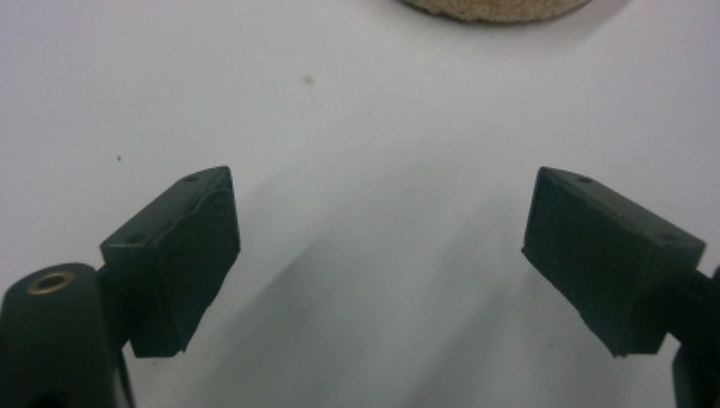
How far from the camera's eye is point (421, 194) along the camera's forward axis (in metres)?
0.127

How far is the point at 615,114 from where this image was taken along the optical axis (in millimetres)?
140

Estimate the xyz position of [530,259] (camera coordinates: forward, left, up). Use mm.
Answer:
(95, -44, -14)

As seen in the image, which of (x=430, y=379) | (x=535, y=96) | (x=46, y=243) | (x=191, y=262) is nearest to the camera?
(x=191, y=262)

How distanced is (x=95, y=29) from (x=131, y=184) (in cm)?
10.3

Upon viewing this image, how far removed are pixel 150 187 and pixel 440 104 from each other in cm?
11.5

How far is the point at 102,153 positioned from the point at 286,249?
0.286 feet

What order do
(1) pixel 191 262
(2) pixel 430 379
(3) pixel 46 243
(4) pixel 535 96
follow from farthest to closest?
(4) pixel 535 96
(3) pixel 46 243
(2) pixel 430 379
(1) pixel 191 262

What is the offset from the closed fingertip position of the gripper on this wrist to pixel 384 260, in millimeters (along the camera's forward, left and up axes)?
(9, -3, -22)

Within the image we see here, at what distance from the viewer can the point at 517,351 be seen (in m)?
0.102

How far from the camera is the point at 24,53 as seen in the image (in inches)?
6.91

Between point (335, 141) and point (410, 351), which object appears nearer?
point (410, 351)

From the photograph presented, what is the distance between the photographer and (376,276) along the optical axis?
11.4 centimetres

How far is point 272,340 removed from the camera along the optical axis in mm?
107

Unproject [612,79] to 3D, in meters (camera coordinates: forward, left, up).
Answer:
(0.149, -0.103, 0.051)

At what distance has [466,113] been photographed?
14.4cm

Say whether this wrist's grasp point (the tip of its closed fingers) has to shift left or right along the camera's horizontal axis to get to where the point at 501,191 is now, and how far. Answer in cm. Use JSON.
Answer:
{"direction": "right", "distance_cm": 4.4}

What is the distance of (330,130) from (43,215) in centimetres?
10.8

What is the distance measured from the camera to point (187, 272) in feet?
0.241

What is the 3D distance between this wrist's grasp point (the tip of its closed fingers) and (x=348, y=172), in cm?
2.8

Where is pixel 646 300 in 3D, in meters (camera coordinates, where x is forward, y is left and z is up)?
(0.065, -0.051, -0.017)

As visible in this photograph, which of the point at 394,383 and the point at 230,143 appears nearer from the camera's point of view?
the point at 394,383

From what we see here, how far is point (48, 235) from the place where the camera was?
0.417 feet

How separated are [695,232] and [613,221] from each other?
7.5 cm

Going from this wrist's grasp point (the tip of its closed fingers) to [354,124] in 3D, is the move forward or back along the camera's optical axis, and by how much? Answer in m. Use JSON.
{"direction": "forward", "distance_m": 0.036}

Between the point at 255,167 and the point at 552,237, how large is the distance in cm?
10.0

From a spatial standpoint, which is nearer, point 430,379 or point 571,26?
point 430,379
